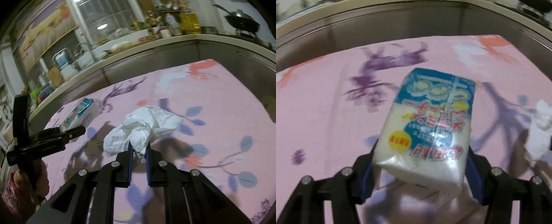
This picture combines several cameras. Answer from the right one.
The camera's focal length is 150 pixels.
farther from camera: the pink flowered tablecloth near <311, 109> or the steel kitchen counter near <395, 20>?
steel kitchen counter
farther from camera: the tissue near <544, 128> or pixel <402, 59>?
pixel <402, 59>
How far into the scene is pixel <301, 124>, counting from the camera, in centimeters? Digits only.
19.7
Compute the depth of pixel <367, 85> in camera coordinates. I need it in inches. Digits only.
10.0
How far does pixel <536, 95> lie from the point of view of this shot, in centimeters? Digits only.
25.0
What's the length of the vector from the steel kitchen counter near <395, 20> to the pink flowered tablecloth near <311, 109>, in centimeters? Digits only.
52.2
